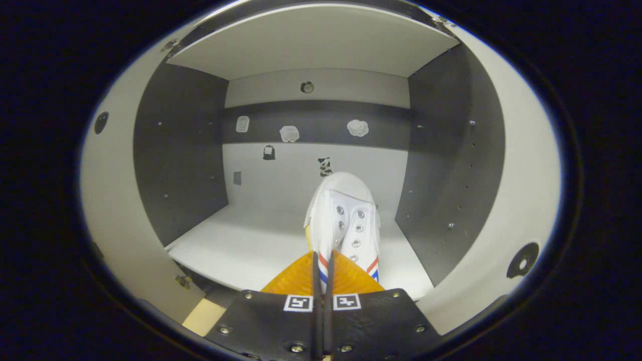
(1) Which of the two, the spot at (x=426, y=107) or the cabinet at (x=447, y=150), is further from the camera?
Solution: spot at (x=426, y=107)
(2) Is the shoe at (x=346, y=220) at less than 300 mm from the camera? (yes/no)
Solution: yes
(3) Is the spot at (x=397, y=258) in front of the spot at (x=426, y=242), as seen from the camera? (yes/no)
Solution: no
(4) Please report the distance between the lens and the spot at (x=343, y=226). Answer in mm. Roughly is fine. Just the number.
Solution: 150
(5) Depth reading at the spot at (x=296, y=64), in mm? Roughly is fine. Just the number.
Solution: 271
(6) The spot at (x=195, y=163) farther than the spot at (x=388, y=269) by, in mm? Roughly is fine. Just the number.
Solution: 70
